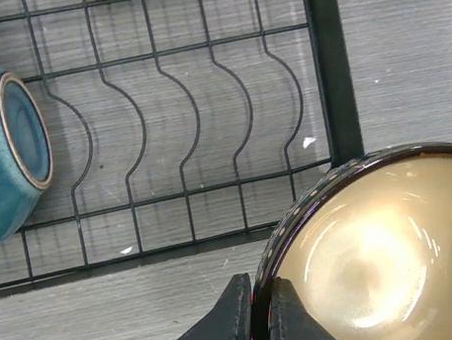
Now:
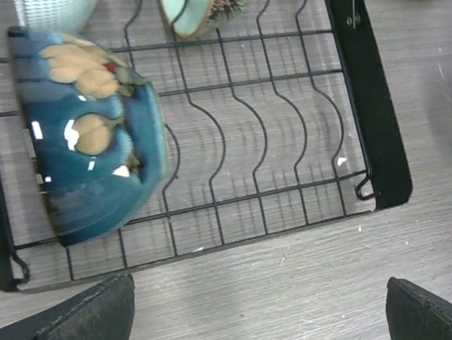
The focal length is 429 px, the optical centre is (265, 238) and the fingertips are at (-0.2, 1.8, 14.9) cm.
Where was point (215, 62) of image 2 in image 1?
[148, 20]
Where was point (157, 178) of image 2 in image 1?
[18, 200]
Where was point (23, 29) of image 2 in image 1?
out of view
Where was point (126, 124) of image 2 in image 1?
out of view
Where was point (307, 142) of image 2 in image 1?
[262, 119]
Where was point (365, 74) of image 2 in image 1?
[326, 34]
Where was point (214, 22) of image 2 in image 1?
out of view
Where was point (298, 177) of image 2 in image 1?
[251, 164]
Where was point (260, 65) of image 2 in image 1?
[209, 20]
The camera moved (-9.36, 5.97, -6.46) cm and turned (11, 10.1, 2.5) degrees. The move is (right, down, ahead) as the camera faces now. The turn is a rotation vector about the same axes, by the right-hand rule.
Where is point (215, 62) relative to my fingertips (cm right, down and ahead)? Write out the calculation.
In image 1: (148, 20)
Lens distortion: small
With the camera's turn undone = (148, 20) rotated by (-11, -10.1, -2.5) degrees = (66, 112)
Parallax in x = 66 - 215 = -149 px
Pixels from centre = 66 - 265 = -199 px
Depth = (focal length · move right - pixels from centre · move ahead) / parallax = (429 · (-9.36) - (-199) · (-6.46)) / (-149) = (-4015.44 - 1285.54) / (-149) = -5300.98 / (-149) = 35.6 cm
Right of the camera = (x - centre x) · depth / focal length = (215 - 265) · 35.6 / 429 = -4.1 cm
Down from the camera = (y - centre y) · depth / focal length = (62 - 238) · 35.6 / 429 = -14.6 cm
From the fingertips = (right, down, depth) - fingertips = (-4.1, -14.6, 35.6) - (-0.2, 1.8, 14.9) = (-3.9, -16.4, 20.7) cm
Between the fingers? no
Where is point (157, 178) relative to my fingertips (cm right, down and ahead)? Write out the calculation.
In image 1: (18, 200)
Lens distortion: small
With the camera's turn undone = (18, 200) rotated by (-11, -10.1, -2.5) degrees = (-97, 297)
Parallax in x = -97 - 157 = -254 px
Pixels from centre = -97 - 265 = -362 px
Depth = (focal length · move right - pixels from centre · move ahead) / parallax = (429 · (-9.36) - (-362) · (-6.46)) / (-254) = (-4015.44 - 2338.52) / (-254) = -6353.96 / (-254) = 25.0 cm
Right of the camera = (x - centre x) · depth / focal length = (157 - 265) · 25.0 / 429 = -6.3 cm
Down from the camera = (y - centre y) · depth / focal length = (178 - 238) · 25.0 / 429 = -3.5 cm
From the fingertips = (right, down, depth) - fingertips = (-6.3, -3.5, 25.0) - (-0.2, 1.8, 14.9) = (-6.1, -5.3, 10.1) cm
Between the fingers? no
